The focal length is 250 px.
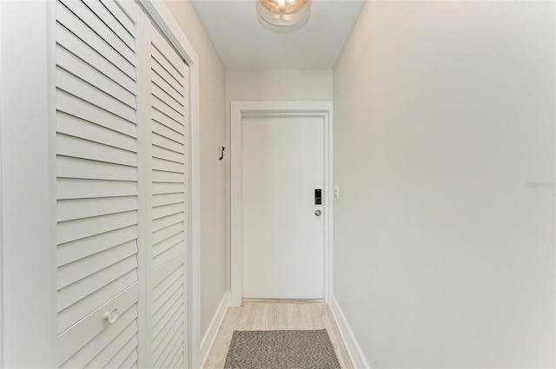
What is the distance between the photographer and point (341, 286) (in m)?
2.01

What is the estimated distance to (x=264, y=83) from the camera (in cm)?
234

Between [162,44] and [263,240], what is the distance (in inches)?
70.9

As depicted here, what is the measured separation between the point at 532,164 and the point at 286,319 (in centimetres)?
207

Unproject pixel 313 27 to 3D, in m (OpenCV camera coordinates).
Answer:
(0.24, -1.07, 1.71)

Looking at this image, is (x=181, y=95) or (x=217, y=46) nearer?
(x=181, y=95)

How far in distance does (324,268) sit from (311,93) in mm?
1660

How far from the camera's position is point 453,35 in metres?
0.73

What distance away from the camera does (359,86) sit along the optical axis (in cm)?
158

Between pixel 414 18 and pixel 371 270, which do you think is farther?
pixel 371 270

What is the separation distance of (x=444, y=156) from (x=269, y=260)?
76.9 inches

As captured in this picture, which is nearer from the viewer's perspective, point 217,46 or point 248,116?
point 217,46

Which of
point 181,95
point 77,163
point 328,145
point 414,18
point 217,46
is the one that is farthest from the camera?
point 328,145

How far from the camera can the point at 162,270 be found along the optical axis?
1.12 metres

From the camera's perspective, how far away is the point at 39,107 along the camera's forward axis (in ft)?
1.82

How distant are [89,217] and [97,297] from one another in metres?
0.24

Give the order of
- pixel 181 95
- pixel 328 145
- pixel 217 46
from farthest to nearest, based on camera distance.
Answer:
1. pixel 328 145
2. pixel 217 46
3. pixel 181 95

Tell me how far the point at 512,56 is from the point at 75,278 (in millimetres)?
1175

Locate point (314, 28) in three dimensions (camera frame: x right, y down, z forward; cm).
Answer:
(25, -107, 171)

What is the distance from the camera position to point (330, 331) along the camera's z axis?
6.47ft

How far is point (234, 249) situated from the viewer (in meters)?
2.34

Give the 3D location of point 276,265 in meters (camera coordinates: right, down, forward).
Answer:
(-0.01, 0.79, 2.44)

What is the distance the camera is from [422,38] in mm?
884
